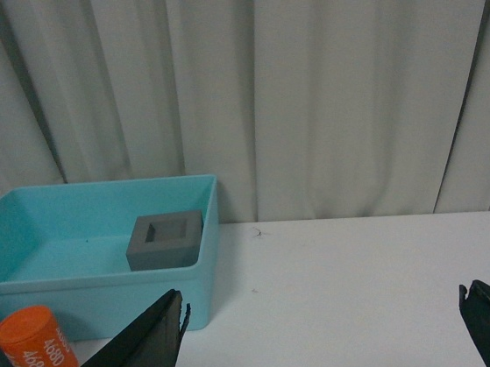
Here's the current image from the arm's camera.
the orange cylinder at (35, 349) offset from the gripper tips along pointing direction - 5.5 inches
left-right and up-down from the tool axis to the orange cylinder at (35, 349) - Left by 9.4 inches; down by 8.0 inches
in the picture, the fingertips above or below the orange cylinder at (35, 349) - Above
